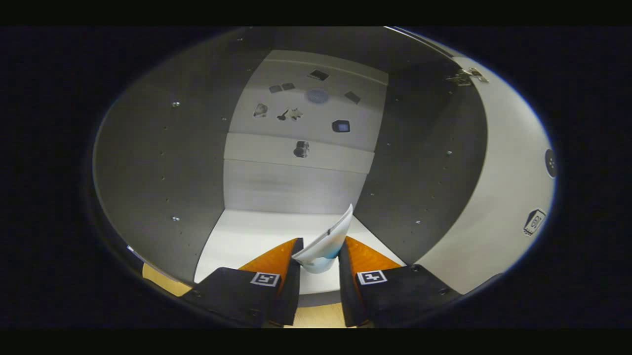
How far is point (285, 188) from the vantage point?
0.35m

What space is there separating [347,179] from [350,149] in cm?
7.8

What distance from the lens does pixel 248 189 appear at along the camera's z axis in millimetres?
329

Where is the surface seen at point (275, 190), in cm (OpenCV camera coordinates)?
(-9.6, 1.6, 34.4)

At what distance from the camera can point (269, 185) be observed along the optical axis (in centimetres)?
33.6

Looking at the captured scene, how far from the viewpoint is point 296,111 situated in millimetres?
297

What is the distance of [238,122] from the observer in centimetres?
27.8

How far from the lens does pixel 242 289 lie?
54mm

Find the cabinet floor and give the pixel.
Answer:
[247,236]

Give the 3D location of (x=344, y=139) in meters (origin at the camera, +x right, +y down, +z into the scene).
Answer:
(0.054, -0.111, 0.334)

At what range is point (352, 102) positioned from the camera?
307mm

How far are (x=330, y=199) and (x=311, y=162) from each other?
0.11 metres

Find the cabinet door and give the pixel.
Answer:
(504, 187)

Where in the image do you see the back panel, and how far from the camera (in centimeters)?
(296, 148), 32.2 centimeters

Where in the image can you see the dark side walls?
(163, 172)

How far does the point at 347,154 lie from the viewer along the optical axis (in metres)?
0.35

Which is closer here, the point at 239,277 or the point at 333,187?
the point at 239,277

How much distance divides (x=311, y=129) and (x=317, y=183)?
135mm

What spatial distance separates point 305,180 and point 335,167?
0.241 feet

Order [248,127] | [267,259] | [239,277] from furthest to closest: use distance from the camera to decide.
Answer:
[248,127] > [267,259] > [239,277]

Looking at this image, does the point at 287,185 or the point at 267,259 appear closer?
the point at 267,259
